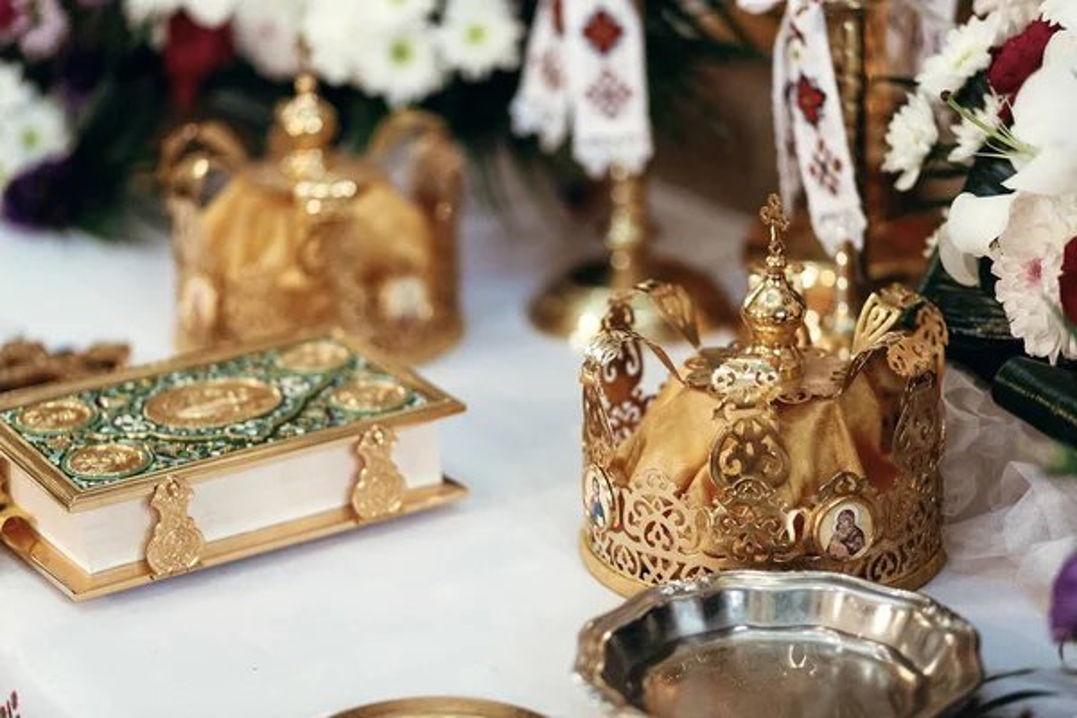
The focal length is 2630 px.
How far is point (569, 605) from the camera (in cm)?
140.2
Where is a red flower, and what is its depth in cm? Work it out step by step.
Location: (194, 56)
Edge pixels: (178, 105), (203, 27)
Apparent size = √((203 − 178)² + (105 − 27)²) = 82 px
Real size ≈ 5.9 cm
Distance = focal length × real size ÷ apparent size = 2630 × 5.9 ÷ 82 = 189.2 cm
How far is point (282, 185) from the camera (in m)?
1.761
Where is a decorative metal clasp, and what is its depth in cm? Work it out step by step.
Location: (173, 532)
Edge pixels: (173, 476), (173, 575)
Apparent size = 575 − 476 = 99 px
Real size ≈ 5.3 cm
Distance = focal length × real size ÷ apparent size = 2630 × 5.3 ÷ 99 = 140.8 cm
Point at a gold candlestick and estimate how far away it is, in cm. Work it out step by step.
Location: (623, 273)
Edge pixels: (530, 313), (684, 264)
Apparent size = √((684 − 530)² + (313 − 264)²) = 162 px
Real size ≈ 11.3 cm
Distance = focal length × real size ÷ apparent size = 2630 × 11.3 ÷ 162 = 183.5 cm
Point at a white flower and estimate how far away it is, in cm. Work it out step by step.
Location: (910, 140)
Edge pixels: (900, 189), (921, 96)
Apparent size = √((921 − 900)² + (189 − 96)²) = 95 px
Real size ≈ 5.3 cm
Distance = focal length × real size ÷ apparent size = 2630 × 5.3 ÷ 95 = 146.7 cm
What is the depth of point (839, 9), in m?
1.529
